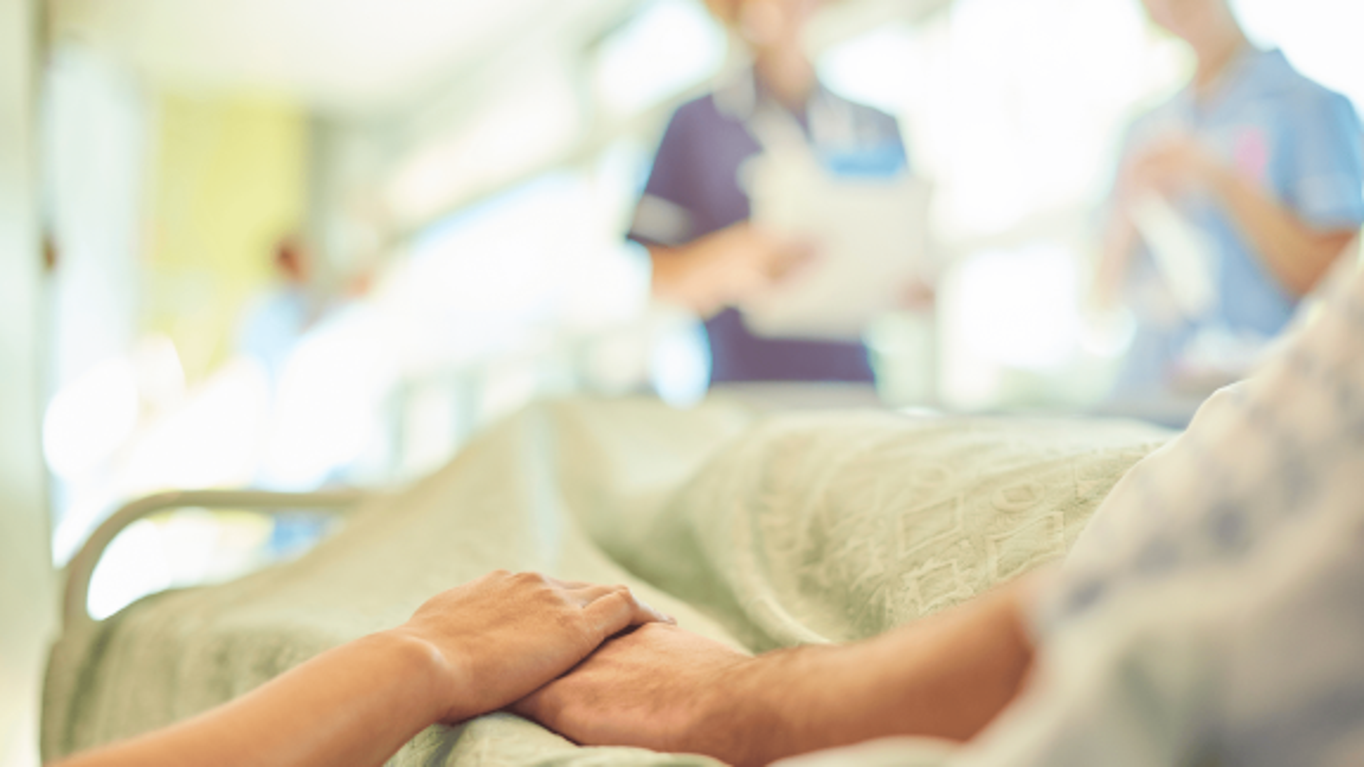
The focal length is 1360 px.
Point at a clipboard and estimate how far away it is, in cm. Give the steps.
Position in the image: (844, 245)
Endpoints: (830, 339), (841, 176)
Span in the image = √((841 - 830)² + (339 - 176)²) = 163 px
True span ≈ 26.7 cm
Distance = focal length × true span / span in the image = 1360 × 26.7 / 163 = 222.8 cm
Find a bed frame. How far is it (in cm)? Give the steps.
Position in the image: (181, 503)
Endpoints: (67, 571), (368, 493)
Span in the image = √((368 - 67)² + (571 - 493)²) = 311 px
True span ≈ 43.5 cm
Distance = focal length × true span / span in the image = 1360 × 43.5 / 311 = 190.2 cm
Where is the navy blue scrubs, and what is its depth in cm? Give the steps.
Position in the image: (723, 202)
Endpoints: (747, 74), (766, 379)
Span in the image = √((766 - 747)² + (379 - 74)²) = 306 px
True span ≈ 57.7 cm
Distance = focal length × true span / span in the image = 1360 × 57.7 / 306 = 256.4 cm
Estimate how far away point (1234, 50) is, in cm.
253.1
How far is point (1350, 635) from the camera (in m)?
0.907
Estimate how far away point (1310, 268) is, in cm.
227.5
